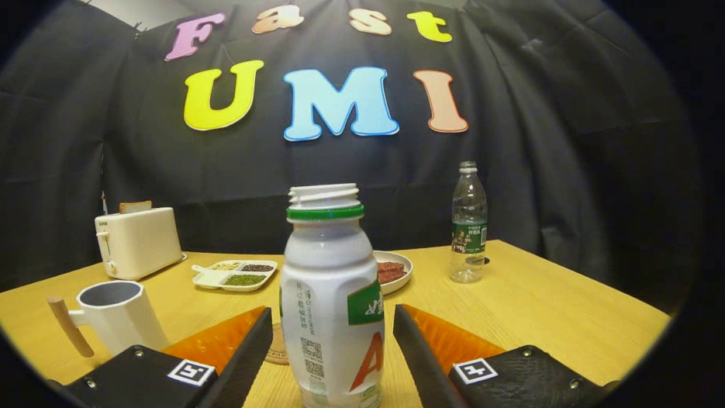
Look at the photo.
Prompt: Between the white toaster at (138,242) and the white juice bottle at (331,309), what's closest to the camera?
Response: white juice bottle

Prompt: So is the wooden table at (532,309) further from the camera than 20 centimeters, would you say? Write 1 for yes and 0 for no.
Response: 1

Prompt: Please estimate how far the round coaster at (278,347) lies from the spot at pixel (414,176). Answer in cm. Digits only.
Response: 59.7

